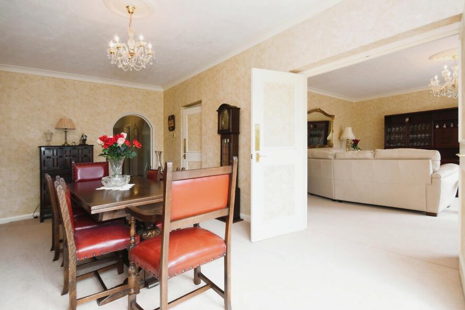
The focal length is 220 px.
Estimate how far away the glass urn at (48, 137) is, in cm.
387.0
